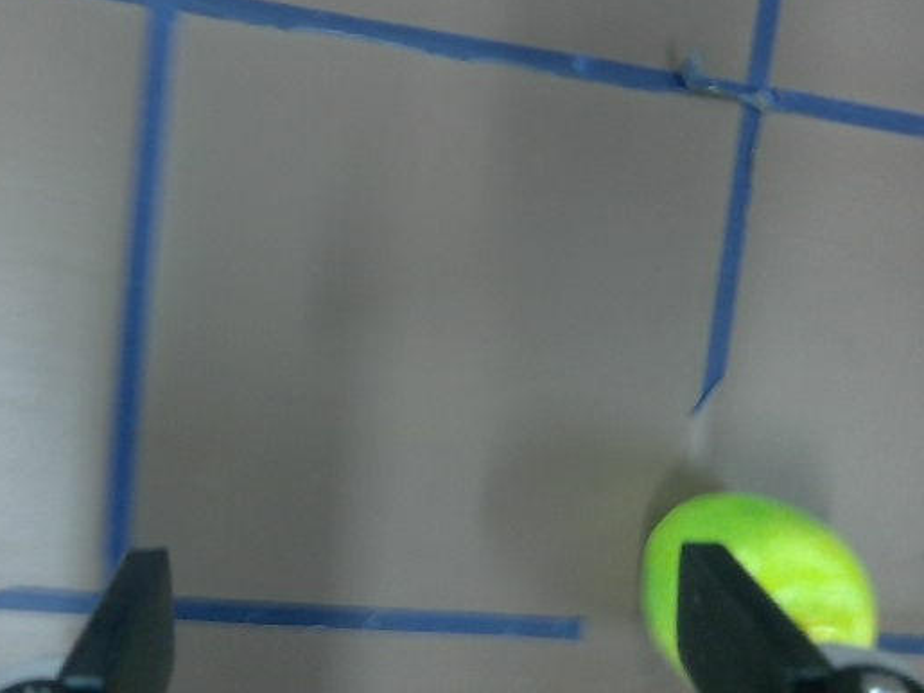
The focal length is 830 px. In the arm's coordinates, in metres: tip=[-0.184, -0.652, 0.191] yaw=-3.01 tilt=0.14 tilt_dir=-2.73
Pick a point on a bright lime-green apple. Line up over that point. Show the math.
Bright lime-green apple: pixel (806, 568)
Going straight down, the gripper lands at: (324, 370)
Error right in the picture ≈ 0.184 m
Error up in the picture ≈ -0.074 m
Picture right, in the arm's axes = (cos(yaw), sin(yaw)) = (cos(-3.01), sin(-3.01)) = (-0.991, -0.131)
Picture up, in the arm's axes = (-sin(yaw), cos(yaw)) = (0.131, -0.991)
Move = error right × picture right + error up × picture up = 0.184 × (-0.991, -0.131) + (-0.074) × (0.131, -0.991) = (-0.192, 0.049) m
Goal = tip + move = (-0.184, -0.652) + (-0.192, 0.049) = (-0.376, -0.603) m
Length of the move = √((-0.192)² + 0.049²) = 0.198 m
Lined up to begin with (within 0.02 m)? 0.198 ≥ 0.02, so no
